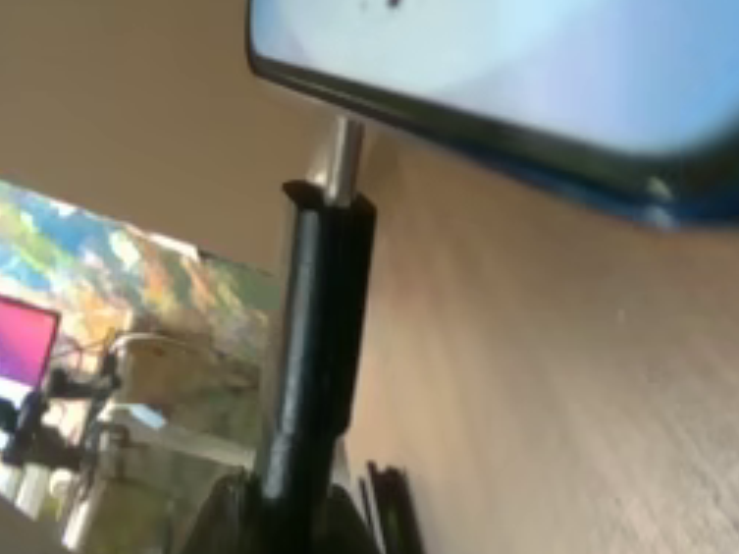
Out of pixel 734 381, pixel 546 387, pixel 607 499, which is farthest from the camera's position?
pixel 546 387

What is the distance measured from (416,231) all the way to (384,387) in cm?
11.3

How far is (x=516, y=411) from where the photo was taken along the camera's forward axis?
0.49 m

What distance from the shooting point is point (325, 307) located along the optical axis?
0.09 m

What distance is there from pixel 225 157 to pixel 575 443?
490 millimetres

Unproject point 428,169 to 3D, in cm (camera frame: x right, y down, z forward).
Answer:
(4.3, -8.1, 71.1)

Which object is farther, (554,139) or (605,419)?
(605,419)

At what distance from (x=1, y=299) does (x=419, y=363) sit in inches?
67.53

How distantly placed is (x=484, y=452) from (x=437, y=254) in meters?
0.17

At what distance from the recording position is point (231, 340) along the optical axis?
2287 millimetres

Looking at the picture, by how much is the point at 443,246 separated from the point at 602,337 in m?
0.21

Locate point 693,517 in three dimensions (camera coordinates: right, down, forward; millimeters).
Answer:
(111, 82, 349)

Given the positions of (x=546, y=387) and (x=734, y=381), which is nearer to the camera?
(x=734, y=381)

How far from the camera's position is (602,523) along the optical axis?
39.8cm

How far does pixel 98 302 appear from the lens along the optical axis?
86.37 inches

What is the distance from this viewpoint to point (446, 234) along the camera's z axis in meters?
0.64

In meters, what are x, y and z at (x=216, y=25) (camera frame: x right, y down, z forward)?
(-0.131, -0.214, 0.791)

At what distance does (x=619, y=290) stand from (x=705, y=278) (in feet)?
0.18

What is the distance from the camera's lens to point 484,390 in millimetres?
525

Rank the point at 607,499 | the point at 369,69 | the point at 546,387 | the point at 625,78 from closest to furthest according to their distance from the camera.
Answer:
the point at 625,78 → the point at 369,69 → the point at 607,499 → the point at 546,387

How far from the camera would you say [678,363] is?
1.246ft

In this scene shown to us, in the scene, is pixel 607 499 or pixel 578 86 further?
pixel 607 499

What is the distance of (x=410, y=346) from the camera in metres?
0.64
